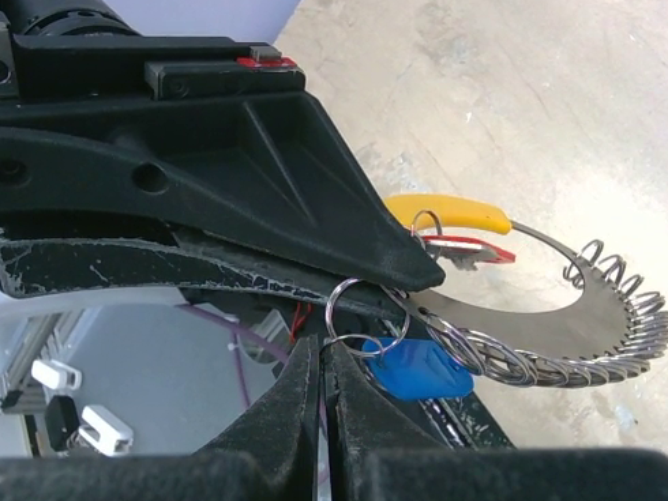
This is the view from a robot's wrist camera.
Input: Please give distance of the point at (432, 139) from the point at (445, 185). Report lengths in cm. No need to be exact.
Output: ~5 centimetres
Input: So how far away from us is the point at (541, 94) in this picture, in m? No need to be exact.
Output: I'd say 0.41 metres.
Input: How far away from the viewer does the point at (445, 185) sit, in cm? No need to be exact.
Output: The camera is 46 centimetres from the point at (445, 185).
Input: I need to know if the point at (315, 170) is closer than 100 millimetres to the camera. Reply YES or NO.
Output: NO
